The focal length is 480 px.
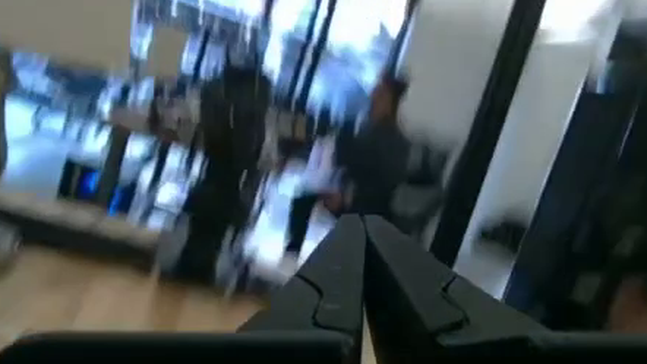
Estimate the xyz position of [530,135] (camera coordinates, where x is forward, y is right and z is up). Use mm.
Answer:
(3542, 1553, 354)

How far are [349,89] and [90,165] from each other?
184.0cm

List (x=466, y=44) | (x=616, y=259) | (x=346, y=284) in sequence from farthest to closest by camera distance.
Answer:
(x=466, y=44) → (x=616, y=259) → (x=346, y=284)

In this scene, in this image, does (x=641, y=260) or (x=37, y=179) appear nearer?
(x=641, y=260)

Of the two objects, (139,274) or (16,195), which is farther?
(16,195)

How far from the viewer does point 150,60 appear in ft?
6.804

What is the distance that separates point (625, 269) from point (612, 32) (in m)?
1.677

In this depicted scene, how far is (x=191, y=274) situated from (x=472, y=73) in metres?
3.333

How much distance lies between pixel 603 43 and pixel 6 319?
11.777 feet

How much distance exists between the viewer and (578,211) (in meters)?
2.638

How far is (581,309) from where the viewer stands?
2.490 metres

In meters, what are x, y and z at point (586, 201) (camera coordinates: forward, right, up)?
(2.608, 1.443, -0.102)

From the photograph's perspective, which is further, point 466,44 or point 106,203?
point 466,44

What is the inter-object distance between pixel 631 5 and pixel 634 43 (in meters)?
0.241

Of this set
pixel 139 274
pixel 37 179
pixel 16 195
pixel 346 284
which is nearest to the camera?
pixel 346 284

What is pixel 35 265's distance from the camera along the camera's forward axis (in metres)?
0.627

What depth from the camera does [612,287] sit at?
234.9cm

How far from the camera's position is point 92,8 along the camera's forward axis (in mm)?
481

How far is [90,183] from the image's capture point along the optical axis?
2464 millimetres

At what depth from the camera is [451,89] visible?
364.0 centimetres

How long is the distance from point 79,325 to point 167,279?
17.5 cm

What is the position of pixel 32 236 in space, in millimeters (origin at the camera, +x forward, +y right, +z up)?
(676, -416, -77)

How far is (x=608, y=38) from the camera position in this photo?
3091mm
